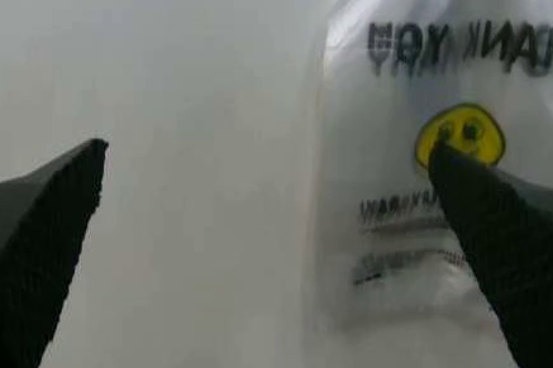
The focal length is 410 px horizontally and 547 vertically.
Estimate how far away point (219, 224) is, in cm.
48.5
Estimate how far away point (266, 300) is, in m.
0.51
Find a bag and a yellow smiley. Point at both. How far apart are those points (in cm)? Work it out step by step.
Bag: at (463, 46), depth ≈ 42.7 cm
Yellow smiley: at (468, 128), depth ≈ 45.9 cm
Offset across the image ≈ 6.7 cm
Depth offset = 45.9 − 42.7 = 3.2 cm
Total distance = √(offset across the image² + depth offset²) = √(6.7² + 3.2²) = 7.4 cm
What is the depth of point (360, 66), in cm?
41.5
